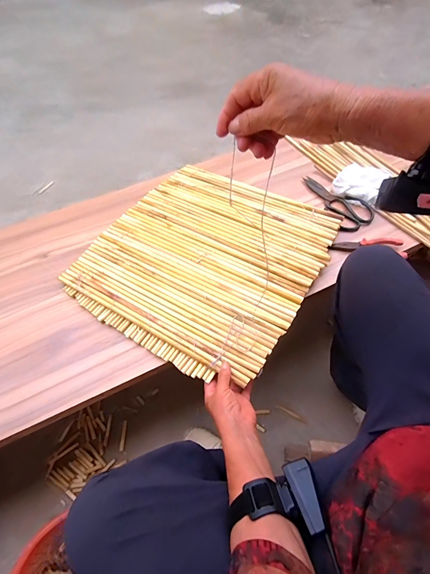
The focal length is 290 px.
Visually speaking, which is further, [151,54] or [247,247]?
[151,54]

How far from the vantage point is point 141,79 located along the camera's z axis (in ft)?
5.55

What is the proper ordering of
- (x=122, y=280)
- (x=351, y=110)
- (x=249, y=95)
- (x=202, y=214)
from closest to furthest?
1. (x=351, y=110)
2. (x=249, y=95)
3. (x=122, y=280)
4. (x=202, y=214)

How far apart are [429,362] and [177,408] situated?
0.57 meters

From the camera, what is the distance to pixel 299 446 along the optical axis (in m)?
0.67

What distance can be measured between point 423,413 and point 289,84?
1.345ft

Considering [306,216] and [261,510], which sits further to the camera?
[306,216]

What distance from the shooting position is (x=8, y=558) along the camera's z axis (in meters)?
0.60

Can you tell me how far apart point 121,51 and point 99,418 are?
6.393 ft

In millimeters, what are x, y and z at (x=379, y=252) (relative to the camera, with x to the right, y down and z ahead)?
(263, -55, 472)

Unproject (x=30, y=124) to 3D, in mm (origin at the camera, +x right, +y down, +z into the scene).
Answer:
(-877, -772, 1403)

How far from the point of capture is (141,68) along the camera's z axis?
1709 millimetres

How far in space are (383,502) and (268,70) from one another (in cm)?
41.4

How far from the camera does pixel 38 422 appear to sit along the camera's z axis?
1.580 ft

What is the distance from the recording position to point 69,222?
0.71 metres

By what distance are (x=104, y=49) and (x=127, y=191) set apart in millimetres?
1489

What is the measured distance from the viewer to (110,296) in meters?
0.58

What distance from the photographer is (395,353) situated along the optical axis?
421mm

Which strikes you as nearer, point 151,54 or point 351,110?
point 351,110

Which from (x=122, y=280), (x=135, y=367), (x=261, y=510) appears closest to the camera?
(x=261, y=510)

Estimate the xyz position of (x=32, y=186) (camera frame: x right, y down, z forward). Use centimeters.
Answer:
(-71.0, -39.2, 114.9)

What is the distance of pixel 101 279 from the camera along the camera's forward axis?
599 mm

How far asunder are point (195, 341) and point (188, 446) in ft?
0.54
